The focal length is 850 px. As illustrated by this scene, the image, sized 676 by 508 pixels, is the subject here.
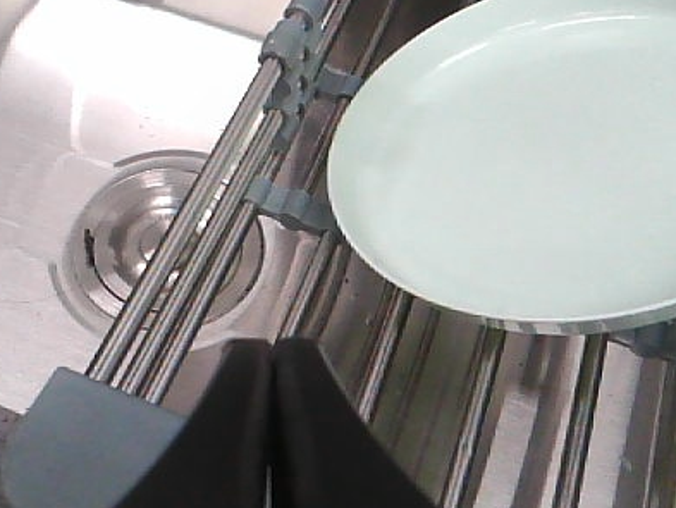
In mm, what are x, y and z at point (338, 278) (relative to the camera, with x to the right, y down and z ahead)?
(0, 10, 348)

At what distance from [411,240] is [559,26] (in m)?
0.13

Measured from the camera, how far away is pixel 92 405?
210 mm

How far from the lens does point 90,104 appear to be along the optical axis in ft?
1.77

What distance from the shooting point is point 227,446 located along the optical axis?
0.288 ft

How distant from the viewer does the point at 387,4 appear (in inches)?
16.60

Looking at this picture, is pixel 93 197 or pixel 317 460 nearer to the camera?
pixel 317 460

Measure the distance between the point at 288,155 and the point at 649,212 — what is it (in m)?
0.14

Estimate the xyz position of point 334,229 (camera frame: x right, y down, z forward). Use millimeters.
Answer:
(-1, -9, 340)

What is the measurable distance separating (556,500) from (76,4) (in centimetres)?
45.9

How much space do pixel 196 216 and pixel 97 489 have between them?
117 mm

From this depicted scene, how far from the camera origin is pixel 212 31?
57.2 centimetres

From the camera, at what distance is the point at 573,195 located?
33.1 cm

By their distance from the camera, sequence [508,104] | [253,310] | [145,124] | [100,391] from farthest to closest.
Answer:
1. [145,124]
2. [253,310]
3. [508,104]
4. [100,391]

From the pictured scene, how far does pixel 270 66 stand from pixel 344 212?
2.43 inches

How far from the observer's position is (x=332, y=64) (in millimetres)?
418

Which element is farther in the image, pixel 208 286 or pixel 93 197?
pixel 93 197

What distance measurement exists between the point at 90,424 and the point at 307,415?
127 millimetres

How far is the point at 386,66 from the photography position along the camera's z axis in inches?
14.97

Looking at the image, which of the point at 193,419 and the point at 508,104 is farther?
the point at 508,104

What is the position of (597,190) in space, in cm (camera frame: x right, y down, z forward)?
(9.8, -2.4, 32.9)

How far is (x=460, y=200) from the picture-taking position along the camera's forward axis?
34.2 cm

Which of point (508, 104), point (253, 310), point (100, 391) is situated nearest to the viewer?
point (100, 391)
